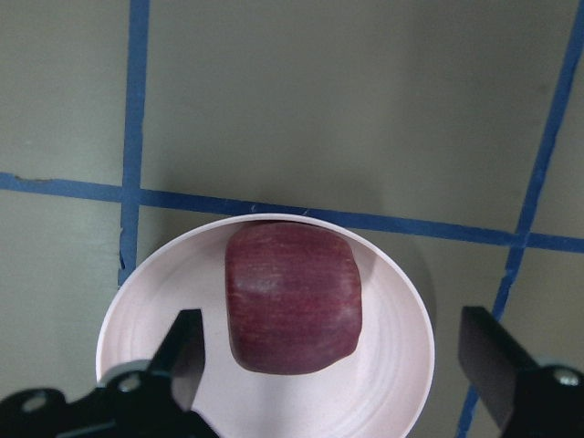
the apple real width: 0.061 m
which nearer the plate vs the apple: the apple
